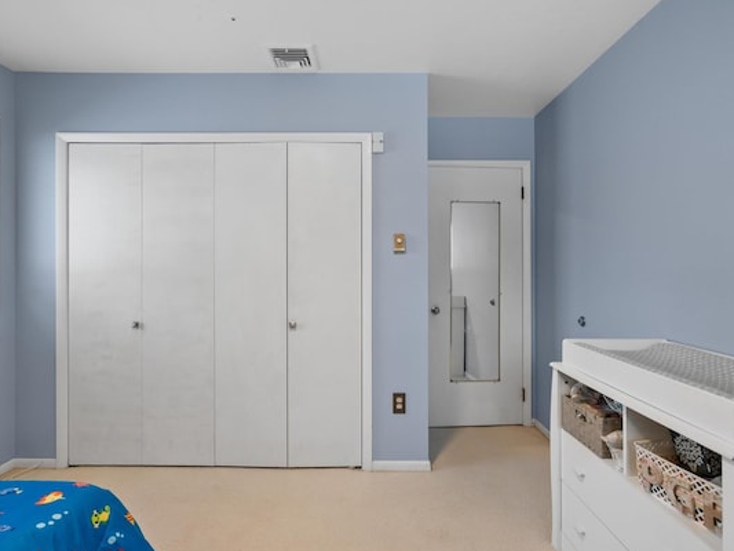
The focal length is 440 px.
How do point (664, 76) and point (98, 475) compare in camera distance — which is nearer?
point (664, 76)

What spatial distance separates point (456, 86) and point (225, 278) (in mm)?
2021

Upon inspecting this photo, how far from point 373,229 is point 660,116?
157 cm

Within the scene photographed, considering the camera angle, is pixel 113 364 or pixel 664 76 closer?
pixel 664 76

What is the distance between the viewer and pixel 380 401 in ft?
9.27

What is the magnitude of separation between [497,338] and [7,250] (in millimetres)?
3542

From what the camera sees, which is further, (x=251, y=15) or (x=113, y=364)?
(x=113, y=364)

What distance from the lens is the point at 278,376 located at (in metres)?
2.80

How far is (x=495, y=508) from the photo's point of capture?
2.35m

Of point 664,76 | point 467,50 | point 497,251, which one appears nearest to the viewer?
point 664,76

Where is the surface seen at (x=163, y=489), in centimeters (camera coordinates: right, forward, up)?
(-118, 249, -124)

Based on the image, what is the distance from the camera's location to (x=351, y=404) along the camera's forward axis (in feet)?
9.23

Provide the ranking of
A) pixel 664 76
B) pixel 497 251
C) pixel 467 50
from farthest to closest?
pixel 497 251
pixel 467 50
pixel 664 76

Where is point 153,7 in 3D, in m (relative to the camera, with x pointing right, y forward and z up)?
(-1.03, 2.11, 1.29)

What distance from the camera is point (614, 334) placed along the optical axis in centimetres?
244

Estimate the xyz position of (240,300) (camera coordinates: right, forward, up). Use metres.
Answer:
(-0.82, 2.80, -0.17)

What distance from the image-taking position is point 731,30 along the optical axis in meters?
1.69

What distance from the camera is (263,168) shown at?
9.18 ft

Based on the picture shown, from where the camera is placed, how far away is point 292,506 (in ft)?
7.68

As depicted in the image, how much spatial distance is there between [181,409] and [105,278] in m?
0.97

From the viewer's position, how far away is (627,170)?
235 centimetres

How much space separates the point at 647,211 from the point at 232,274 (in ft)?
7.64

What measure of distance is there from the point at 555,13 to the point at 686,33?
0.57 metres
